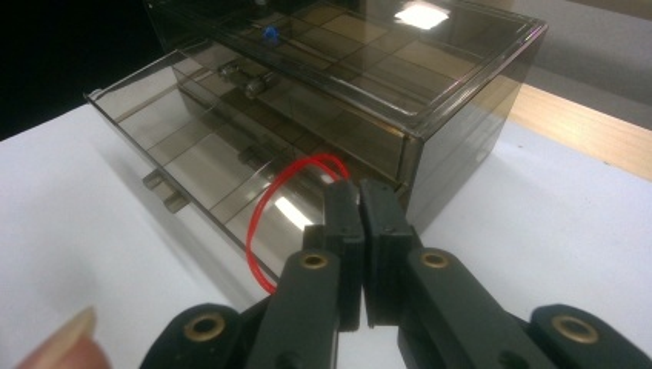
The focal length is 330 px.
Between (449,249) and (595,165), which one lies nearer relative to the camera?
(449,249)

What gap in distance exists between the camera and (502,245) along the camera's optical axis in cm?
21.4

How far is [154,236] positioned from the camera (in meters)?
0.23

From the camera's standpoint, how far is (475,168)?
0.25 m

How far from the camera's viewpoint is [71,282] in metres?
0.21

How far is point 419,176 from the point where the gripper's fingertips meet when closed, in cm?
4.9

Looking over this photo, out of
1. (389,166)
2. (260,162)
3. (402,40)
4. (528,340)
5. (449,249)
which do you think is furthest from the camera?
(260,162)

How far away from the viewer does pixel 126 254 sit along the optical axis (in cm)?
22.5

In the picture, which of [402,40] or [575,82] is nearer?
[402,40]

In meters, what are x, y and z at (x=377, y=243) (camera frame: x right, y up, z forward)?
(0.012, -0.013, 0.076)

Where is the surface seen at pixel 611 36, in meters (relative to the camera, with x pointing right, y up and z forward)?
(1.236, 0.645, 1.431)

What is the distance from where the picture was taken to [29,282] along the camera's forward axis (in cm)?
21.6

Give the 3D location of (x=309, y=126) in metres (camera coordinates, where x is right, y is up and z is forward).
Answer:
(-0.008, 0.032, 0.182)

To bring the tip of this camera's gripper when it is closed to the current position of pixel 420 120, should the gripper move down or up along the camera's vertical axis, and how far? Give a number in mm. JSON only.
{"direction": "up", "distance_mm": 35}

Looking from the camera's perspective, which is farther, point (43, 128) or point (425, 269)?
point (43, 128)

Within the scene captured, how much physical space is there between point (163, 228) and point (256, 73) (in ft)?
0.43

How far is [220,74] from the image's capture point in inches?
8.17

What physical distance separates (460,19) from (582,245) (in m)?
0.16

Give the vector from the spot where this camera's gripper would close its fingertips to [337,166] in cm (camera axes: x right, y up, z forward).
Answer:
(-0.2, 1.9, 7.4)

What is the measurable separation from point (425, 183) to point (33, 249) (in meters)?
0.27

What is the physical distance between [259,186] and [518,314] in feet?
0.62

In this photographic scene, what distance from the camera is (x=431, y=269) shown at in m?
0.07

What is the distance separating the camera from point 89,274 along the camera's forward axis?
217 millimetres

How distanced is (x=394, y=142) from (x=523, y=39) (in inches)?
4.16

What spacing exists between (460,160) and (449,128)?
5.9cm

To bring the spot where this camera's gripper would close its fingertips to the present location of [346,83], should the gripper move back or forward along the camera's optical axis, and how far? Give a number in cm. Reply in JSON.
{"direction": "forward", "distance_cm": 4.2}

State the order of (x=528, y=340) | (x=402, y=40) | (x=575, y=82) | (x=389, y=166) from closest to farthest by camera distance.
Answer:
(x=528, y=340) → (x=389, y=166) → (x=402, y=40) → (x=575, y=82)
